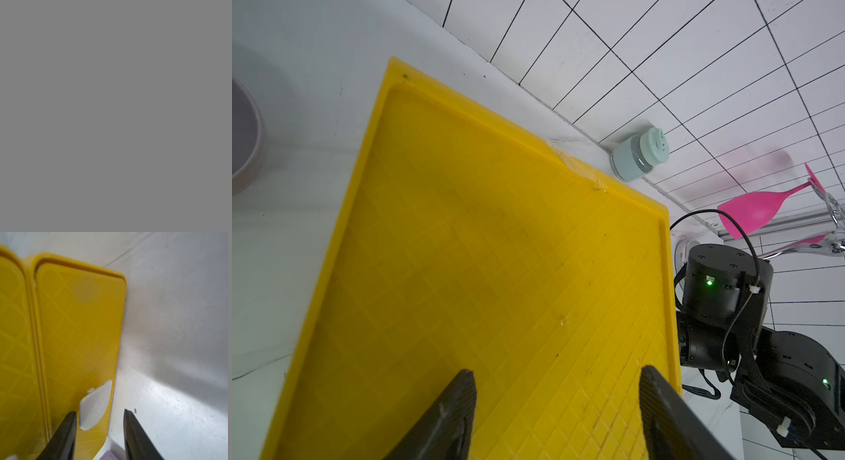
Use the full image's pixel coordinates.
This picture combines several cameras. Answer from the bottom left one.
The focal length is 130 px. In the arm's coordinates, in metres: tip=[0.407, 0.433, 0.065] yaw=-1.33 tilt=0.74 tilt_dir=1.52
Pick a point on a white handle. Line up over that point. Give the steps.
White handle: pixel (95, 406)
Spot straight below the gripper: (130, 391)
Offset right in the picture ≈ -0.014 m
Offset up in the picture ≈ -0.002 m
Picture right, in the arm's axes = (cos(yaw), sin(yaw)) = (cos(-1.33), sin(-1.33)) = (0.238, -0.971)
Picture up, in the arm's axes = (-sin(yaw), cos(yaw)) = (0.971, 0.238)
Move = offset right × picture right + offset up × picture up = -0.014 × (0.238, -0.971) + (-0.002) × (0.971, 0.238) = (-0.005, 0.013) m
Target = tip + move = (0.407, 0.433) + (-0.005, 0.013) = (0.402, 0.446) m
Length of the move = √((-0.005)² + 0.013²) = 0.014 m
Lined up before moving (within 0.02 m)? 0.014 < 0.02, so yes
